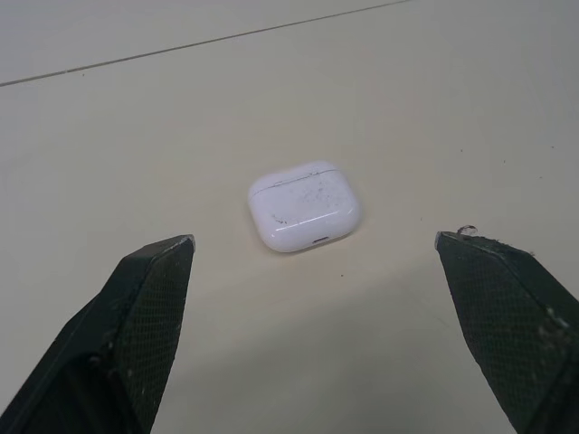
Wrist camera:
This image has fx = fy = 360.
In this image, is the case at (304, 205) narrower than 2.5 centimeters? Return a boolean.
false
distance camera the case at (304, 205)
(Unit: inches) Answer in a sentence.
The case at (304, 205) is at a depth of 7.0 inches.
